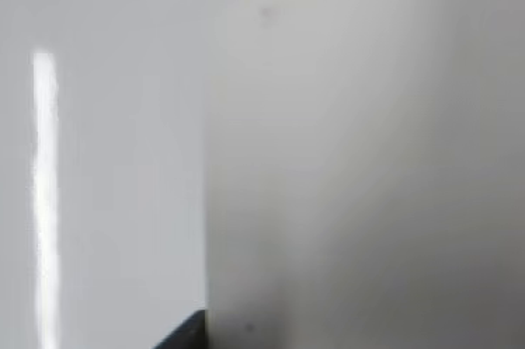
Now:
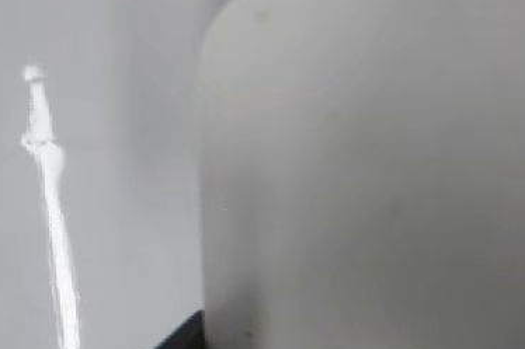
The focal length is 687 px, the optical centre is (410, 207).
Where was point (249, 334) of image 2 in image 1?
moved
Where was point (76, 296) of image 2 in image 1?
out of view
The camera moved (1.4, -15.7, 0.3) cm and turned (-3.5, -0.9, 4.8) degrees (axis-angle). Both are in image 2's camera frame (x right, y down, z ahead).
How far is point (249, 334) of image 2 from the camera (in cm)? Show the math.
Same point in image 1: it moved, so can't triangulate
Depth by eye ≈ 10.3 cm
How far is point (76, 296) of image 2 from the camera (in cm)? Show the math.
Same point in image 1: out of view, so can't triangulate
Depth by eye ≈ 15.7 cm
